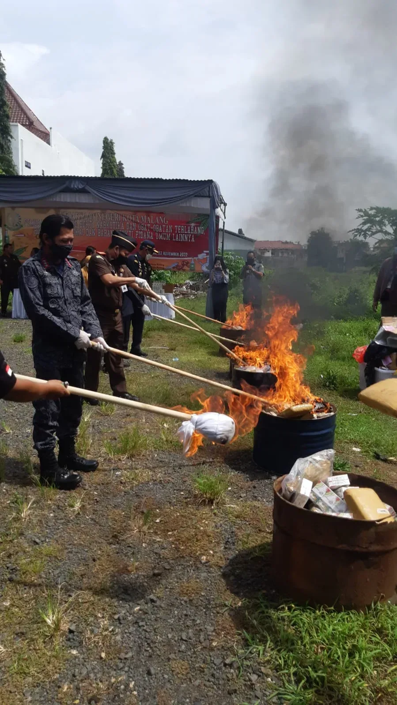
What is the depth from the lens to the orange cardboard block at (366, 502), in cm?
286.3
